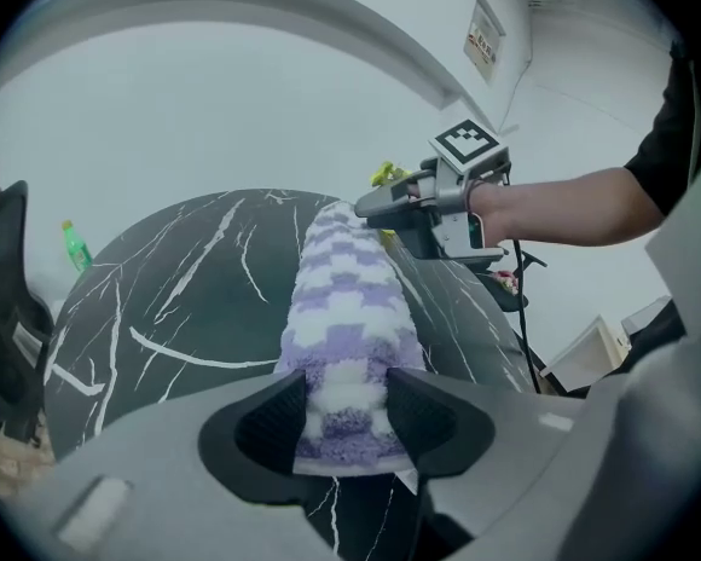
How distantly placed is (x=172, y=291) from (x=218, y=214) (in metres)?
0.233

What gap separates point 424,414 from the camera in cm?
6.2

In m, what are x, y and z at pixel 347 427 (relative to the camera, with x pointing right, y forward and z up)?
(-0.001, 0.081, -0.077)

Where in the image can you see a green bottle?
(75, 246)

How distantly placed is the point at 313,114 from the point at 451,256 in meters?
0.879

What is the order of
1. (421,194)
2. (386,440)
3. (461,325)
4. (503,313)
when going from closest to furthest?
(386,440) < (421,194) < (461,325) < (503,313)

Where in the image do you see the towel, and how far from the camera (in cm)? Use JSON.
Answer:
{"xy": [346, 329], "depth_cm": 10.7}

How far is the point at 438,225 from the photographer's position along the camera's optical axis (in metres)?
0.200

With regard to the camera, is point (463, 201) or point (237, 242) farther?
point (237, 242)

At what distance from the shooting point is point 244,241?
27.8 centimetres

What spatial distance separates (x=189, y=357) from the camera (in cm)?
12.7

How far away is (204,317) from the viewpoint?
16.1 cm

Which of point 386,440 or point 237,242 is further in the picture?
point 237,242

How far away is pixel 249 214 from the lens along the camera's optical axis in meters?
0.354

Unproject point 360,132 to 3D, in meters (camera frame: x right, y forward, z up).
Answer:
(0.059, 0.791, 0.762)

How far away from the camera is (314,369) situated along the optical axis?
0.096 metres

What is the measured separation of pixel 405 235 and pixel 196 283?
11.16 inches

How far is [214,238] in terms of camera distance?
0.262 metres

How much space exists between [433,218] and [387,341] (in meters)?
0.177
